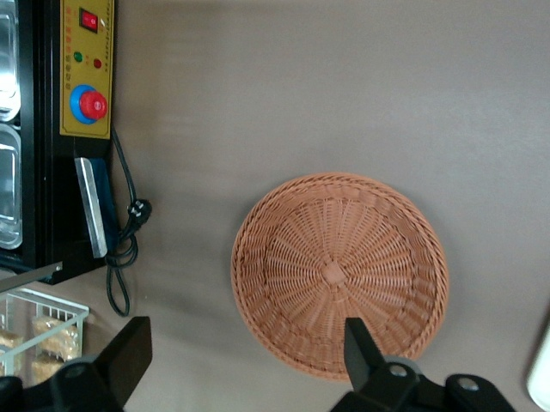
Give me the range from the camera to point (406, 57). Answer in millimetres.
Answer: 440 mm
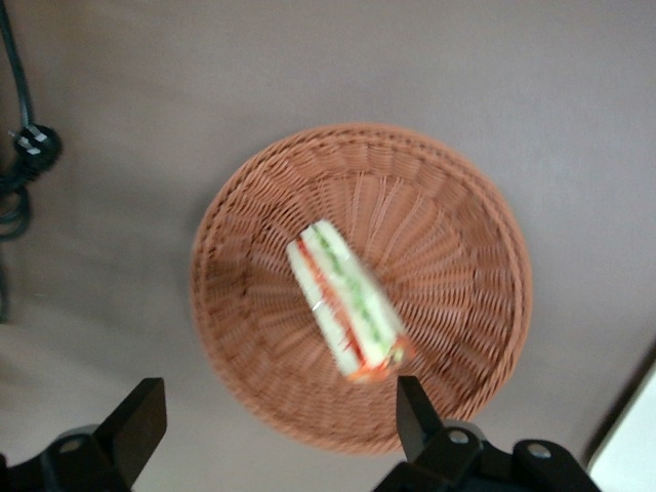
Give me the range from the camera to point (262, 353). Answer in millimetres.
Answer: 399 mm
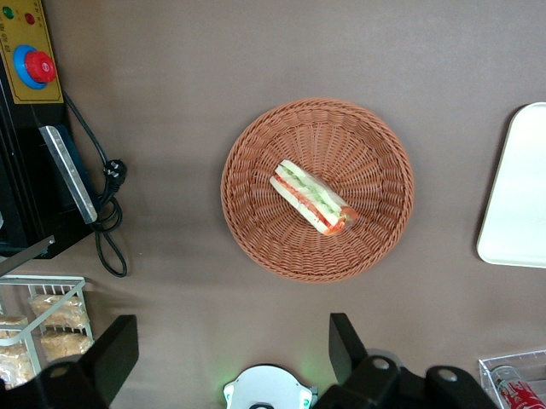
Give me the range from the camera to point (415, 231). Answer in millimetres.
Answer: 569 mm
